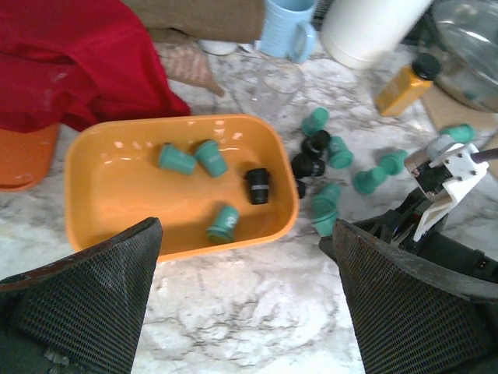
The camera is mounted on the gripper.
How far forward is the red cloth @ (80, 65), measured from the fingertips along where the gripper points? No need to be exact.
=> 24 cm
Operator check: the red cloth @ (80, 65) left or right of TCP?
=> left
